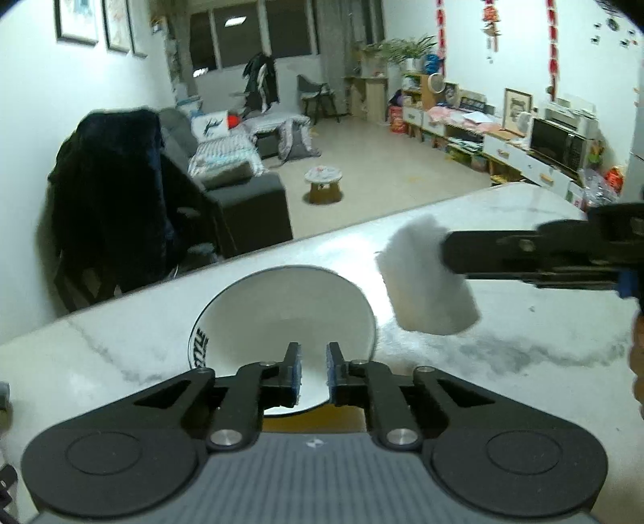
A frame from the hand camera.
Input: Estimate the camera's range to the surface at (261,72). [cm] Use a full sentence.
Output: Seen from the camera, the surface at (261,72) lies at a depth of 283 cm.
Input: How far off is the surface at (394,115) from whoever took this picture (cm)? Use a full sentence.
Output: The surface at (394,115) is at a depth of 325 cm.
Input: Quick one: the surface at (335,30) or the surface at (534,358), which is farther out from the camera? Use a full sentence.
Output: Depth comparison of the surface at (534,358) and the surface at (335,30): the farther is the surface at (335,30).
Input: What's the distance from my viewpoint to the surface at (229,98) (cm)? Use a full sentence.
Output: Looking through the camera, the surface at (229,98) is about 351 cm away.
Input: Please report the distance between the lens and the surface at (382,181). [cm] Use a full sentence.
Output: The surface at (382,181) is at a depth of 223 cm.
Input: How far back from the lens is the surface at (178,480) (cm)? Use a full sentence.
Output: From where the picture was taken, the surface at (178,480) is about 4 cm away.
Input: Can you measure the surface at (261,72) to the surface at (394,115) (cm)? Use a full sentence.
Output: The surface at (261,72) and the surface at (394,115) are 169 cm apart.
